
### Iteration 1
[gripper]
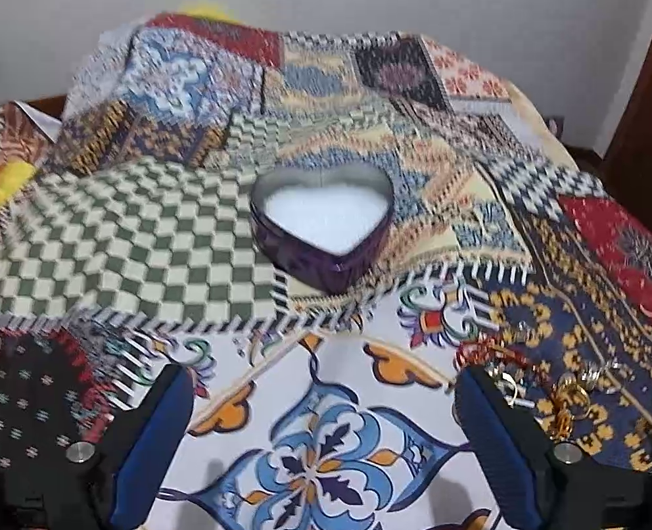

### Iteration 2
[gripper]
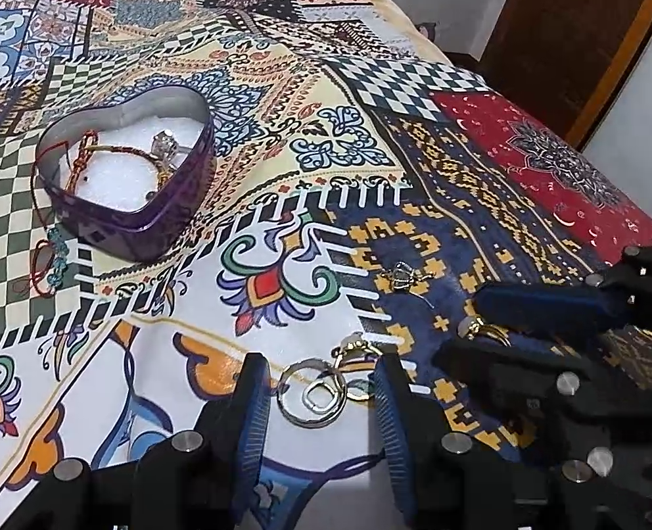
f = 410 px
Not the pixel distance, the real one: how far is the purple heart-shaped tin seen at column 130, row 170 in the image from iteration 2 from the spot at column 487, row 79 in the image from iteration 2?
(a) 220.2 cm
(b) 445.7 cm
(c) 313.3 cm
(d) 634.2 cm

a

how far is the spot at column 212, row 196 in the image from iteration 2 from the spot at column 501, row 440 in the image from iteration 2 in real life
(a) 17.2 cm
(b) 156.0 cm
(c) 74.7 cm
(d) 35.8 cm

a


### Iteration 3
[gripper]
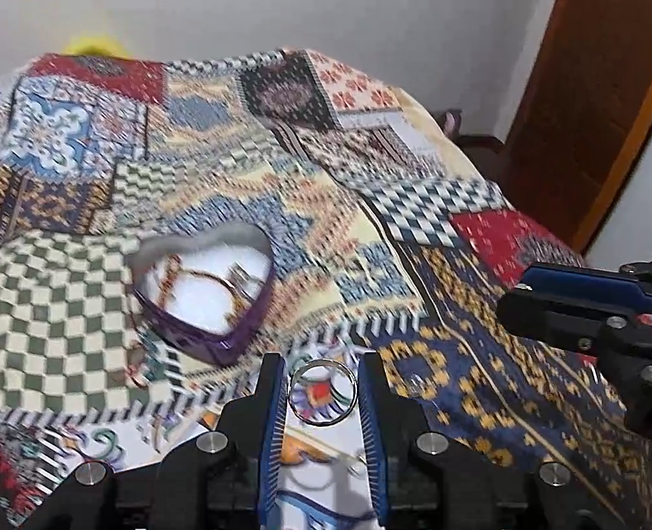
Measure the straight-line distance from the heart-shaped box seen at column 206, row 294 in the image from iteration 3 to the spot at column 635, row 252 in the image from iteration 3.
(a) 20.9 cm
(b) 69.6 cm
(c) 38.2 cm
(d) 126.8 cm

d

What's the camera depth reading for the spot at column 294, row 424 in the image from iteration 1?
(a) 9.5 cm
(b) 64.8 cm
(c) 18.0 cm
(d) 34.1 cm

c

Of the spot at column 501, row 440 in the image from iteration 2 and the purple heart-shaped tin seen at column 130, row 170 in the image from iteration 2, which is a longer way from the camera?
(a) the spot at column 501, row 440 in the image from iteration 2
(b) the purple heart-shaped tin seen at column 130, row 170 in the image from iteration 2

b

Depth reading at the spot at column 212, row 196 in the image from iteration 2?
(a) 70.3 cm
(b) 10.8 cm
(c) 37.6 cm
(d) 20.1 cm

d

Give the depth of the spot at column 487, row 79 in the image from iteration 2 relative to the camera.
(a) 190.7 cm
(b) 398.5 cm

a

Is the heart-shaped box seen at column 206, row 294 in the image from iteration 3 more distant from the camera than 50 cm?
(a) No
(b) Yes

a

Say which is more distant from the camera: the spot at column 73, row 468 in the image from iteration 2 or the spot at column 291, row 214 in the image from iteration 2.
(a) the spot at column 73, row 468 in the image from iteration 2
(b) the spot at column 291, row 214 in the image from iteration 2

b

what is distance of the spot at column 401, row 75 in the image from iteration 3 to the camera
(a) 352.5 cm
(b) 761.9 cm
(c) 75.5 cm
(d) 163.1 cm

d

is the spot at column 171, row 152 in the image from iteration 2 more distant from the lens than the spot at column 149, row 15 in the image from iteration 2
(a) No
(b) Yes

a

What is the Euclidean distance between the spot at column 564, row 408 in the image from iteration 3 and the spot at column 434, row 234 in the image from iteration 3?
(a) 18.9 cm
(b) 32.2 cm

a

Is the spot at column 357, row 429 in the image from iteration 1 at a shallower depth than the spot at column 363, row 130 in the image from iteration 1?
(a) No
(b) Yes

b

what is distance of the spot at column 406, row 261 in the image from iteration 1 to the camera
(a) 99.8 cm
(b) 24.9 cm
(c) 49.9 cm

b

